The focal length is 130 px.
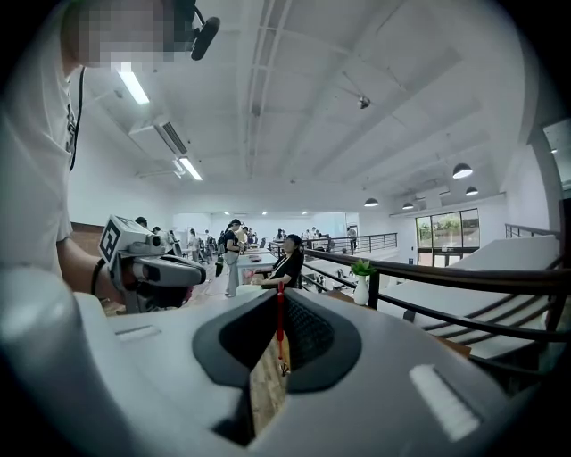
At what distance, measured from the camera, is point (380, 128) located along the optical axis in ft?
8.76

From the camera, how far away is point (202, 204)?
487.3 centimetres

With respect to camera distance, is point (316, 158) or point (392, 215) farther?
point (392, 215)

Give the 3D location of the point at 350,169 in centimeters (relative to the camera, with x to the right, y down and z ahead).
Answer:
(266.8, -231.5, 487.8)

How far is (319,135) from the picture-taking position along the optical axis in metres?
3.18

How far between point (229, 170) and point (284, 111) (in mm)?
3035

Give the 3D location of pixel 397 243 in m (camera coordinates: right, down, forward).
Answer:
(6.318, 0.933, 6.179)

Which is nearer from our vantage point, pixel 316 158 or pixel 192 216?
pixel 316 158

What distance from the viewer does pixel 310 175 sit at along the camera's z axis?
5.43m

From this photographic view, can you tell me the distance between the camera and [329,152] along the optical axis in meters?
3.92

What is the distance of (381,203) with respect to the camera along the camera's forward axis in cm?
625.4

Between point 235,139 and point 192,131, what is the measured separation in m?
1.08

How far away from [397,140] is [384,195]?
13.240 feet

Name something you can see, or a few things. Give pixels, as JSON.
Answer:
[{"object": "dark railing", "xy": [446, 278]}]

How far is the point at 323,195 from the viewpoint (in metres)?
5.74

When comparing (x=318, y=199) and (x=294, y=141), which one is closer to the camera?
(x=294, y=141)

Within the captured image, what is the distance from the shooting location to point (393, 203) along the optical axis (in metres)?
6.34

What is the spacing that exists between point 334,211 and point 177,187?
6.85 meters
